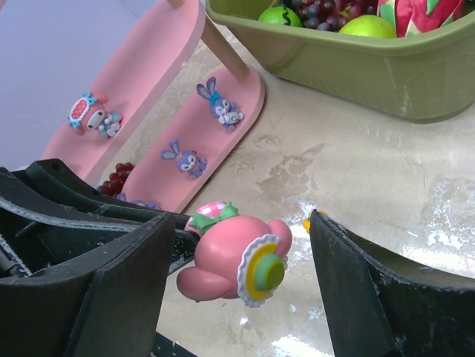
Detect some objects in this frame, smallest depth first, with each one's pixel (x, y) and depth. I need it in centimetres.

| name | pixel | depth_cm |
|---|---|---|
| olive green plastic bin | [428, 77] | 26.7 |
| yellow-green fruit | [364, 25] | 30.9 |
| yellow-green fruit | [277, 15] | 42.1 |
| purple rabbit figurine | [187, 161] | 46.7 |
| purple rabbit figurine | [228, 114] | 47.0 |

